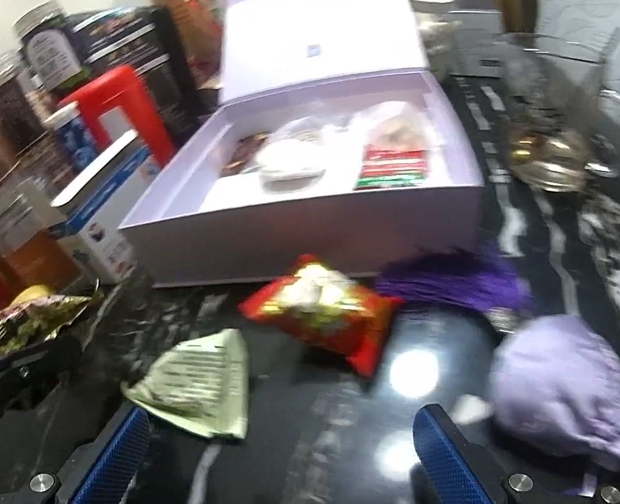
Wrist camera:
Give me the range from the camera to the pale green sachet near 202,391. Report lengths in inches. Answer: 6
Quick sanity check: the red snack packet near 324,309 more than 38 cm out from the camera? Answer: no
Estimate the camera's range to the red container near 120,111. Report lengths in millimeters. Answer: 285
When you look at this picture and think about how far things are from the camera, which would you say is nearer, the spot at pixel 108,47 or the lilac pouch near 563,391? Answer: lilac pouch near 563,391
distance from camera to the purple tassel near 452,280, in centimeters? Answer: 18
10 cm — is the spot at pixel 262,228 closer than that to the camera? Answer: no
